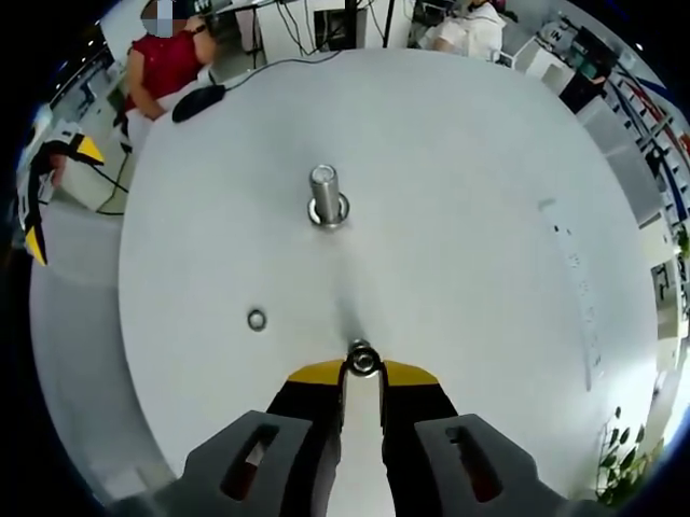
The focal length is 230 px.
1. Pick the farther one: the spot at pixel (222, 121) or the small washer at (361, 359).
The spot at pixel (222, 121).
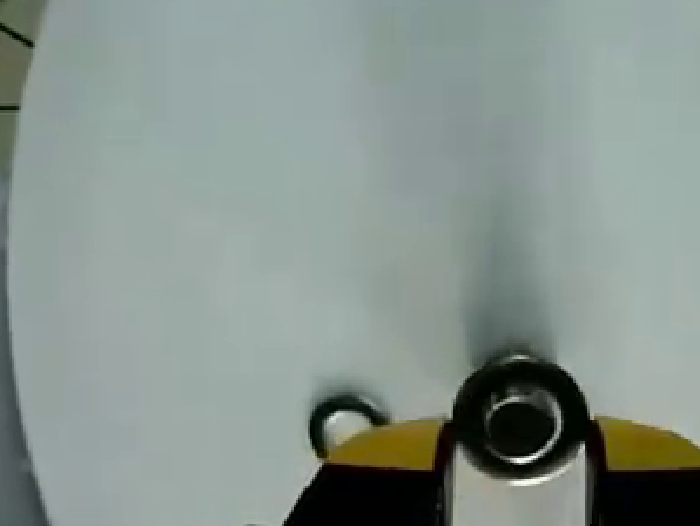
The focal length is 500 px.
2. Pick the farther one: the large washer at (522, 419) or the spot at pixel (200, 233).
The spot at pixel (200, 233).
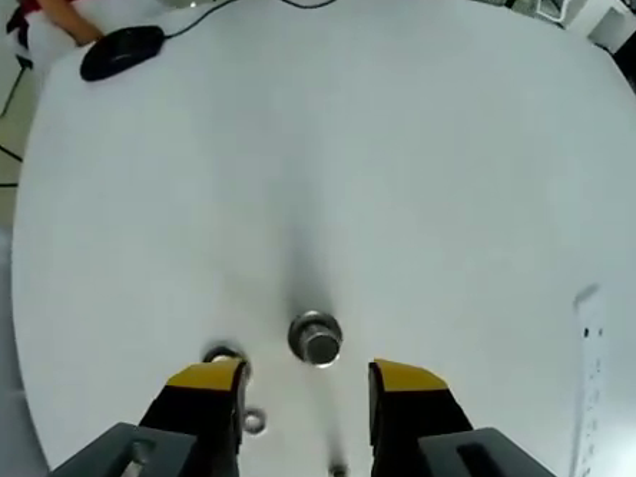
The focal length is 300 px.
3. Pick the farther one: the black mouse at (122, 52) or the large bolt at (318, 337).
The black mouse.
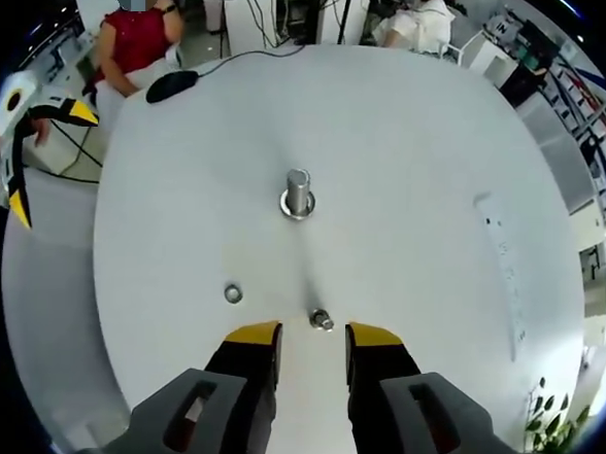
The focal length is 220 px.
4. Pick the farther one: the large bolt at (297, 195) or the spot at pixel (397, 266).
The spot at pixel (397, 266).
